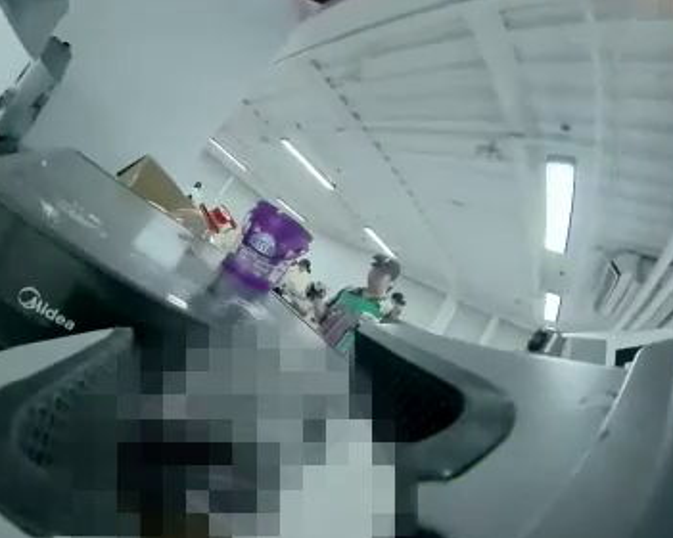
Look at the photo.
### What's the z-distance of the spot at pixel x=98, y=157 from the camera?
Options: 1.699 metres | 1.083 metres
1.083 metres

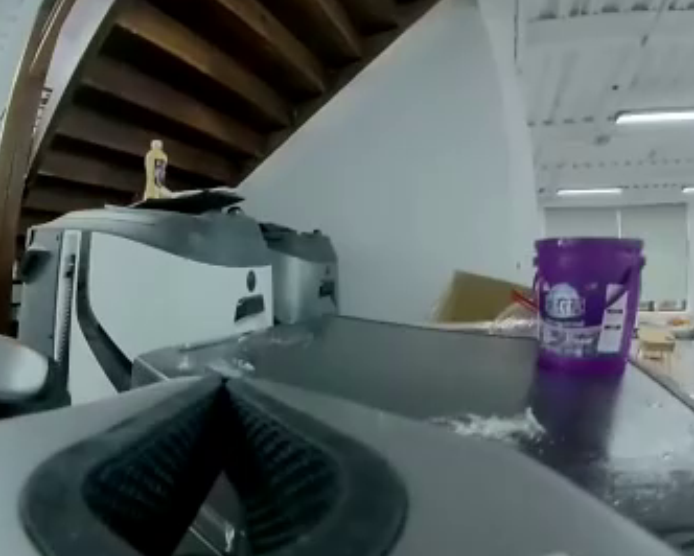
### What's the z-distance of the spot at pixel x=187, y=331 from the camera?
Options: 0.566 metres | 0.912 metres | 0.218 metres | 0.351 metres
0.566 metres

